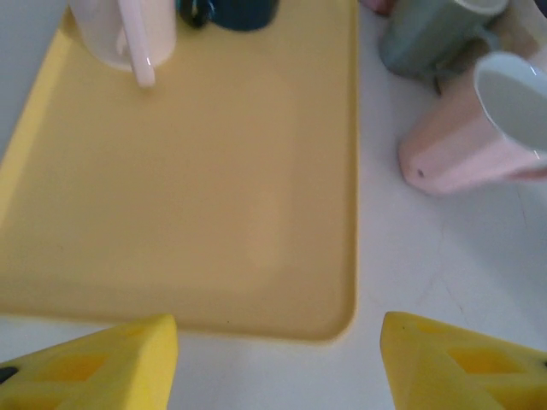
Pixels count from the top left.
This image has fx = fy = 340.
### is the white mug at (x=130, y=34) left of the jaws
Yes

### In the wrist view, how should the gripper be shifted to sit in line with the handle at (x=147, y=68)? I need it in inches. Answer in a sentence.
I'd say 3.9 inches left and 2.2 inches up.

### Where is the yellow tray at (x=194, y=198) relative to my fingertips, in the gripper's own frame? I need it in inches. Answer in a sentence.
It's 2.6 inches left, 1.6 inches down and 6.9 inches forward.

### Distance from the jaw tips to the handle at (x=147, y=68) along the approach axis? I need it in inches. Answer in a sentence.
I'd say 8.1 inches.

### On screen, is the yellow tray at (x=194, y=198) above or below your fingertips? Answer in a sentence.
In the shot, the yellow tray at (x=194, y=198) is above the fingertips.

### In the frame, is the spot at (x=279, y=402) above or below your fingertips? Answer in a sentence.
The spot at (x=279, y=402) appears below the fingertips in the frame.

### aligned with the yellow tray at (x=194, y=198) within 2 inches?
No

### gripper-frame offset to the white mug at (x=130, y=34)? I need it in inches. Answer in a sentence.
The hand-frame displacement from the fingertips to the white mug at (x=130, y=34) is 4.1 inches left, 3.1 inches up and 7.7 inches forward.

